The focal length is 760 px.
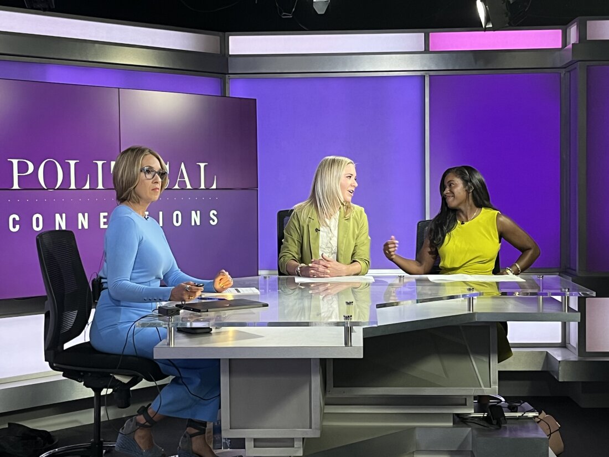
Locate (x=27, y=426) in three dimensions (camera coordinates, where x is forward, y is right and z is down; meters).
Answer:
(4.30, -1.57, 1.13)

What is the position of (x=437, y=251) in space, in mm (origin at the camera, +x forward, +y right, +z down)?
(4027, 709, 124)

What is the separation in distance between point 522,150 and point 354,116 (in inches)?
46.4

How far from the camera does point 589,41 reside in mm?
4836

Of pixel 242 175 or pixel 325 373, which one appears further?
pixel 242 175

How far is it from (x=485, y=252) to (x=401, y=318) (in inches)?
53.7

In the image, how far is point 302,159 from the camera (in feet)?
17.5

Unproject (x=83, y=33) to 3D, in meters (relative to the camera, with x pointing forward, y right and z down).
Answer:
(4.62, -1.35, -1.19)

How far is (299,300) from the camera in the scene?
9.30 feet

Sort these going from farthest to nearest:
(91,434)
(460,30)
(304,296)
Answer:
(460,30) → (91,434) → (304,296)

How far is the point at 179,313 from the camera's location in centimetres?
253

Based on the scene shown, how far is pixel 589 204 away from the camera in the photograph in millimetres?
4918

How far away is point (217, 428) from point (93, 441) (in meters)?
1.01

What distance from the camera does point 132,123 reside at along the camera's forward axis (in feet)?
15.1

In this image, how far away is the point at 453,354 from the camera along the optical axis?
314cm

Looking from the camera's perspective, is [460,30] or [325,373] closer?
[325,373]

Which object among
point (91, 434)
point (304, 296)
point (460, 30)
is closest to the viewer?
point (304, 296)

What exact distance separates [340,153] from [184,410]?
2872mm

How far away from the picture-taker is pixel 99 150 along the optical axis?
447 centimetres

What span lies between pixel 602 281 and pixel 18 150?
11.9 feet

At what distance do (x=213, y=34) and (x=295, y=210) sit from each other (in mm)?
1715

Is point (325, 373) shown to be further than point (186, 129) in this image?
No

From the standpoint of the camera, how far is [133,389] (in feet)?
15.2
